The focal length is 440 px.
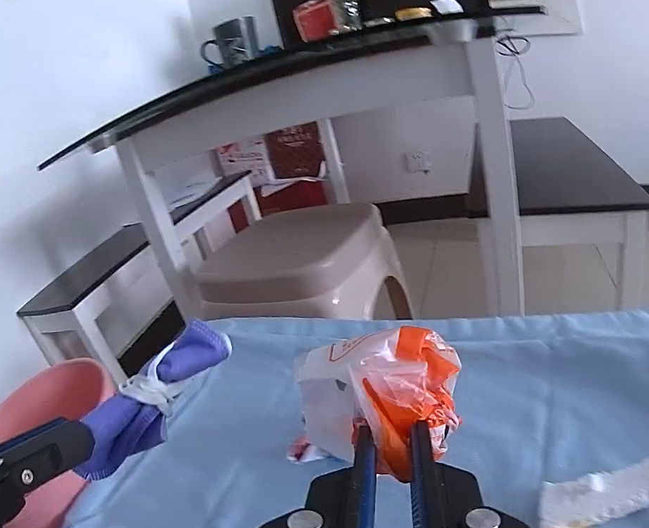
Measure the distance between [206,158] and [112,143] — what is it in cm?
124.2

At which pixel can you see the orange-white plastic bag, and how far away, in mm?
(382, 389), 131 mm

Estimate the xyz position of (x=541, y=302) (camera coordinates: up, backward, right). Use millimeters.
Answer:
(-103, -1180, 644)

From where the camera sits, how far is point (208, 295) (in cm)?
68.4

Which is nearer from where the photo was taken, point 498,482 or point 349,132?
point 498,482

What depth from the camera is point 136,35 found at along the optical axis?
1.465 metres

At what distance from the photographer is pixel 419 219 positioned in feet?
6.227

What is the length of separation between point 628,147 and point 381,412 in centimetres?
186.3

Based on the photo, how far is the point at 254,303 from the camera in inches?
24.84

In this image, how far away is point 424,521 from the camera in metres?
0.076

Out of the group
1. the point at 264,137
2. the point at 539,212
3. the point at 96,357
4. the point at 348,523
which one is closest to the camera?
the point at 348,523

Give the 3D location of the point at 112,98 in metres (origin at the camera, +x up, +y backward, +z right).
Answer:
(0.616, -1.371, -0.783)

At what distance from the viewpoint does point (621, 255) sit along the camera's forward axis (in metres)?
0.622

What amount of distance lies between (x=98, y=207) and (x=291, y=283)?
104.0cm

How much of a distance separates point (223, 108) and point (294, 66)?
0.447 feet

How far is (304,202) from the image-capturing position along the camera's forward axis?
6.107 ft

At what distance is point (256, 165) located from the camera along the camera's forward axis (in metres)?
1.840

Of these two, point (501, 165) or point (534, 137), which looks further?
point (534, 137)
